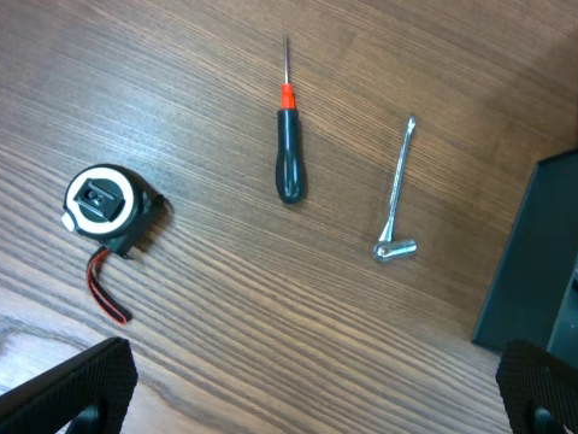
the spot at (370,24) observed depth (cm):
34.9
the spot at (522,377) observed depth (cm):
8.2
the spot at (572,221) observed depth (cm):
26.3
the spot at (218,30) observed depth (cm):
33.4
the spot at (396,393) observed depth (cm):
31.1
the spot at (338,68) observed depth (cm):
34.1
